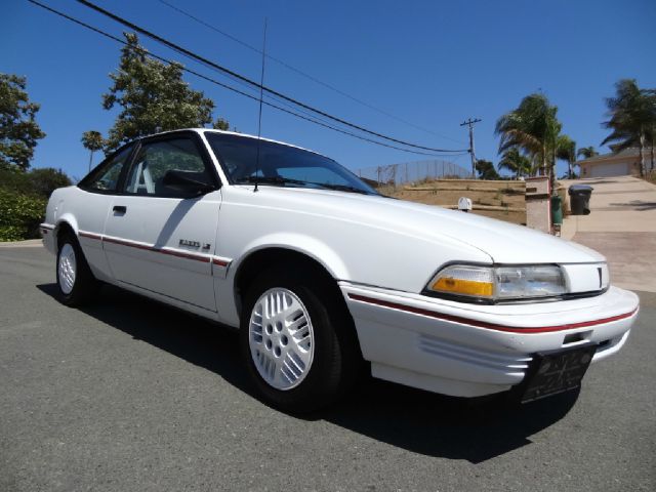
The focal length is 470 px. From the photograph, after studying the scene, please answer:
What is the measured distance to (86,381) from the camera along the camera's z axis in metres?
2.64

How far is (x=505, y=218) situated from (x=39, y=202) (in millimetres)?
16029

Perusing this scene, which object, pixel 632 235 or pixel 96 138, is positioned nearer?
pixel 632 235

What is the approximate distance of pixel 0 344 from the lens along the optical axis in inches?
128

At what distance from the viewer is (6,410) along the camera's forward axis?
89.0 inches

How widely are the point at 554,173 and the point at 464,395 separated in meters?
30.4

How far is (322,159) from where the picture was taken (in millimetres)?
3756

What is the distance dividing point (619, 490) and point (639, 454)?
396 mm

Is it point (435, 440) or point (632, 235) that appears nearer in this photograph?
point (435, 440)

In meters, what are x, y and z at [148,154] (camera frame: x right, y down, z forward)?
(-1.40, -0.71, 3.69)

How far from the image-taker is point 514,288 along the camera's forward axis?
1.89m

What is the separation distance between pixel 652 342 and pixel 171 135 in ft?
13.9

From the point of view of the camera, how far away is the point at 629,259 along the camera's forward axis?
955cm

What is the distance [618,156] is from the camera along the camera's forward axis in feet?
191

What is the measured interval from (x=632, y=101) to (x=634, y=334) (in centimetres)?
4131

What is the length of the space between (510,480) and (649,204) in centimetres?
2114

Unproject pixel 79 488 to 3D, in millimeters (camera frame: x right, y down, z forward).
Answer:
(-882, 860, 1685)

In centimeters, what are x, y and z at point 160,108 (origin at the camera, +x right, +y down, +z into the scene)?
(-724, -596, 2052)

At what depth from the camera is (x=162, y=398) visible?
8.04ft

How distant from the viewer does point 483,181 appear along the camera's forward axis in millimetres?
25000

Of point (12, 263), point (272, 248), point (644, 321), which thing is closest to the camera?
point (272, 248)

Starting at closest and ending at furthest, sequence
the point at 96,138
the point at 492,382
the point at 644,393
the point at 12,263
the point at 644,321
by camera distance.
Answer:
the point at 492,382, the point at 644,393, the point at 644,321, the point at 12,263, the point at 96,138

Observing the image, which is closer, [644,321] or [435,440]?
[435,440]
